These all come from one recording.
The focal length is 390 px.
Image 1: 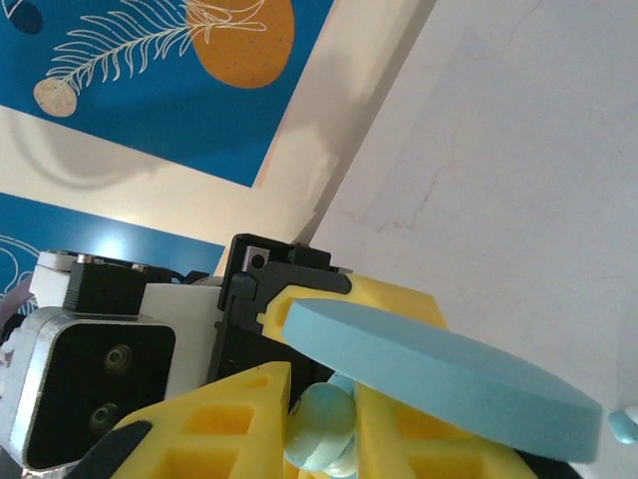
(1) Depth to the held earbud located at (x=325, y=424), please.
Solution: 0.08 metres
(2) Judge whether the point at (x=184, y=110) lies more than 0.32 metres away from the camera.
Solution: yes
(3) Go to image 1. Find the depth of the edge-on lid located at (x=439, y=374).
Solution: 0.06 metres
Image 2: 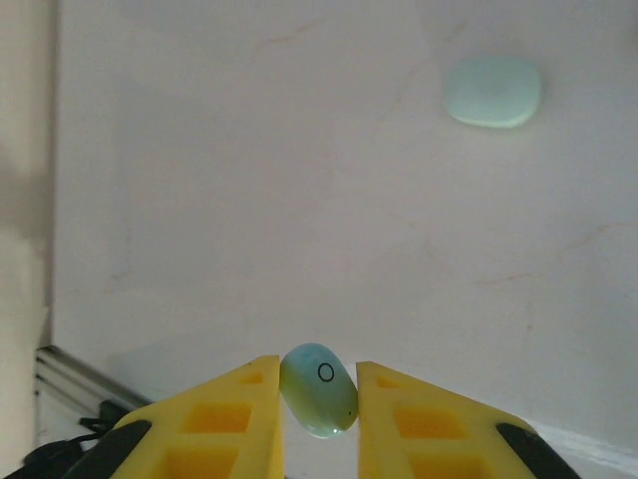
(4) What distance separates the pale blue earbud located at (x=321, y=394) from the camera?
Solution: 0.09 metres
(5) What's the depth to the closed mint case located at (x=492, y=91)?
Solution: 0.25 metres
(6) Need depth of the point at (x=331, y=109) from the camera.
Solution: 0.33 metres
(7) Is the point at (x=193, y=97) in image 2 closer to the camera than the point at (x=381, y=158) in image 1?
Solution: yes
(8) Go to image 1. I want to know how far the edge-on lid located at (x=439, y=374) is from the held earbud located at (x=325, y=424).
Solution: 0.03 metres
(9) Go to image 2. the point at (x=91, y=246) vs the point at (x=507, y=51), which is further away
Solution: the point at (x=91, y=246)
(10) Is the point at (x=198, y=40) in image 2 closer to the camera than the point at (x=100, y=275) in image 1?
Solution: no
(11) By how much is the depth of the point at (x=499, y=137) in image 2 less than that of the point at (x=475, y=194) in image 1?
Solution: 0.19 metres
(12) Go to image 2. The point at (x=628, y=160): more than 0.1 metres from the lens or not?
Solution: yes
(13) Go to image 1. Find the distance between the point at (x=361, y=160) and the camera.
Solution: 0.65 metres
